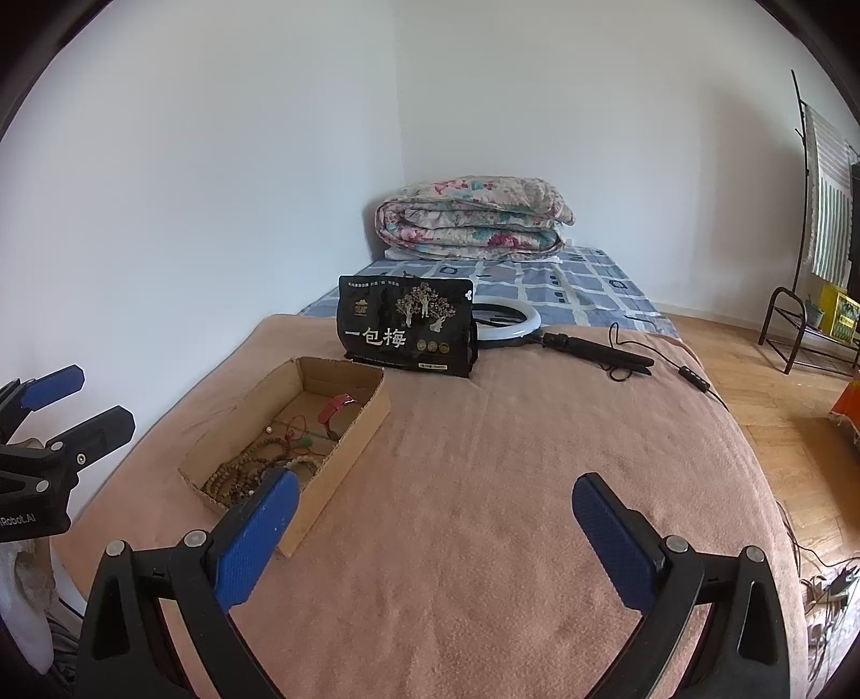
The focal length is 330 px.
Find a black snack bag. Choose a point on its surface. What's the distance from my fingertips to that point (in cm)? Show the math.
Where the fingertips would meet: pixel (434, 464), depth ~ 12.9 cm
Black snack bag: pixel (416, 323), depth ~ 51.9 cm
Forward = object depth - fingertip depth = 51.9 - 12.9 = 39.0 cm
Right of the fingertips ~ -2.5 cm
Down from the fingertips ~ -11.4 cm
Total distance = sqrt(forward**2 + right**2 + down**2) = sqrt(39.0**2 + (-2.5)**2 + (-11.4)**2) = 40.7 cm
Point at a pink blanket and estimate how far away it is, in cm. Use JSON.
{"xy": [446, 571], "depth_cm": 25.9}
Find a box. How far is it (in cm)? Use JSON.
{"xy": [302, 384], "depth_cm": 49.9}
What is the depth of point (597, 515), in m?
0.087
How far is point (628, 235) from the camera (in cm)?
138.6
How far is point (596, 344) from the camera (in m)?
0.534
